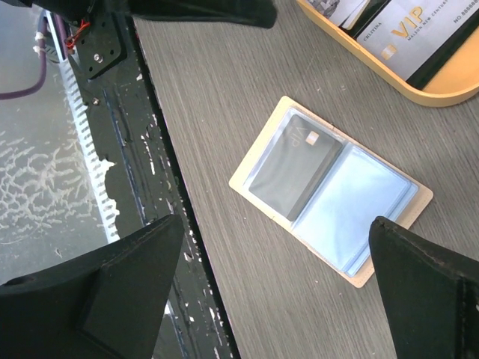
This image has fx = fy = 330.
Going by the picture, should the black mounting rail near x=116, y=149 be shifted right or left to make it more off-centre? left
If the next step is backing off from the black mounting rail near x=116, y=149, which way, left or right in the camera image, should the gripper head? right
